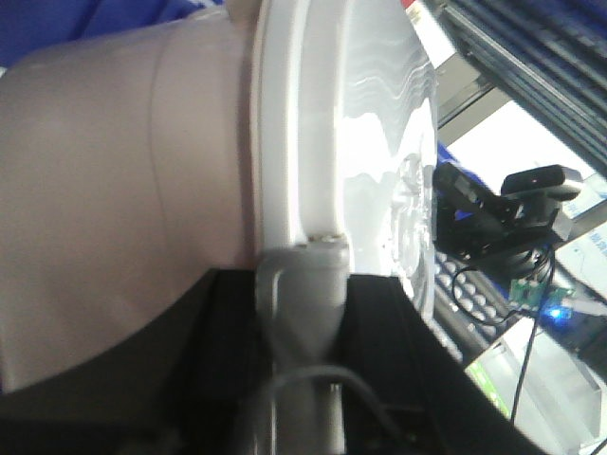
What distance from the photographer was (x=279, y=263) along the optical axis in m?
0.103

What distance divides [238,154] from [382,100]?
65 millimetres

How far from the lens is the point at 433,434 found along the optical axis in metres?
0.063

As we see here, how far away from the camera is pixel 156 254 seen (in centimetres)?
13.3

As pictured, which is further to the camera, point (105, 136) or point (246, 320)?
point (105, 136)

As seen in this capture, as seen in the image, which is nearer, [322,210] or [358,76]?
[322,210]

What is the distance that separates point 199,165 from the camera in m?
0.125

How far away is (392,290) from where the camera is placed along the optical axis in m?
0.102

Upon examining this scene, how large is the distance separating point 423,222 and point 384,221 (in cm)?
6.2

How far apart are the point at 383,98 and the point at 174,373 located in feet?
0.403

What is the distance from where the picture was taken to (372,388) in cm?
7.4

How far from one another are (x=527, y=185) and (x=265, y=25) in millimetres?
364

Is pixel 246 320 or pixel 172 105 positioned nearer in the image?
pixel 246 320

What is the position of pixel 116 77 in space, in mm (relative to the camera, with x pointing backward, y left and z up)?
(-144, 54, 40)

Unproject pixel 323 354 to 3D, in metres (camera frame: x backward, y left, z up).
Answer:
(-0.100, -0.006, -0.031)

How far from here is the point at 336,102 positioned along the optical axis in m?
0.113

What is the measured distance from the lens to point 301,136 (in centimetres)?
11.1

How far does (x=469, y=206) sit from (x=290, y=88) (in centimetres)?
35.0

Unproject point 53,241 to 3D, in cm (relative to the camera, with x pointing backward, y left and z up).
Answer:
(-14.3, 7.3, -1.0)

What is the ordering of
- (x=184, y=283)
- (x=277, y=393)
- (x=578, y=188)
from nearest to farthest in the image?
1. (x=277, y=393)
2. (x=184, y=283)
3. (x=578, y=188)

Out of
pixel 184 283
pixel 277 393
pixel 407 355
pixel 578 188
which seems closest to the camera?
pixel 407 355

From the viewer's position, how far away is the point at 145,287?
0.444 feet

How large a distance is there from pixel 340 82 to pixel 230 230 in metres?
0.046
